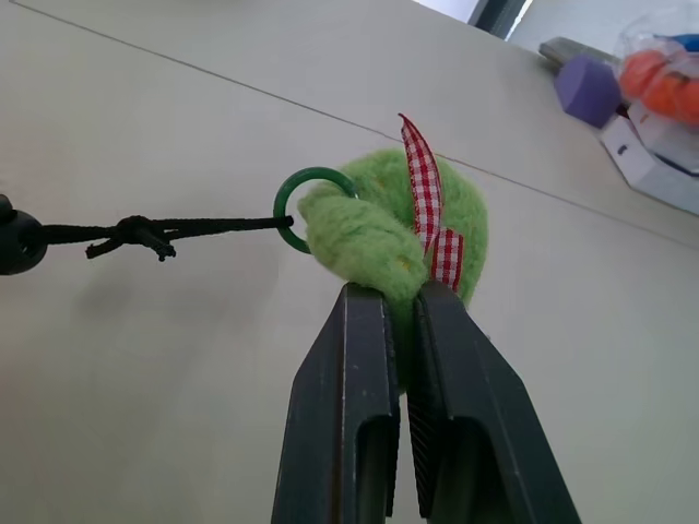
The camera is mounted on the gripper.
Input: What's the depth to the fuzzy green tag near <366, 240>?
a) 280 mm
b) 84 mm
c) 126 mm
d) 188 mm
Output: b)
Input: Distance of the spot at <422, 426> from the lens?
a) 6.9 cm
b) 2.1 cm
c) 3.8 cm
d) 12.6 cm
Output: a)
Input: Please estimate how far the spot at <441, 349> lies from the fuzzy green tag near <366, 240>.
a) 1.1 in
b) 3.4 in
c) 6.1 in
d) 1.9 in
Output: a)
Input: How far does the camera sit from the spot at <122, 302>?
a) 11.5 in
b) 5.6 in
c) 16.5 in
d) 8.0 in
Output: b)
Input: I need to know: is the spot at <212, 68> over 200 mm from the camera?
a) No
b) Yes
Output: b)
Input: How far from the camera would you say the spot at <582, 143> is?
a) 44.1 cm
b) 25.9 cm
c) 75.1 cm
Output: a)
